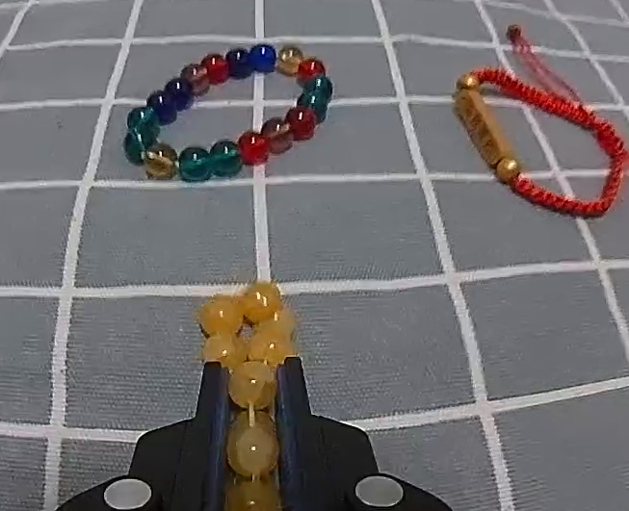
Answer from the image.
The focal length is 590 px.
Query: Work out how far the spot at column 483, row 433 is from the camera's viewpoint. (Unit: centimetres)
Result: 13.3 cm
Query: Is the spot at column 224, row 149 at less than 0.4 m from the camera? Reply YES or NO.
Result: YES
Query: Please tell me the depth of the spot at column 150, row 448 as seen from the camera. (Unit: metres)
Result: 0.090 m
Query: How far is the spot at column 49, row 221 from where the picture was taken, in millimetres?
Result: 152 mm
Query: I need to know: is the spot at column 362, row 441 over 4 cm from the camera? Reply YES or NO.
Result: YES
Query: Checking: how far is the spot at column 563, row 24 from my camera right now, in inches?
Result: 10.1 in
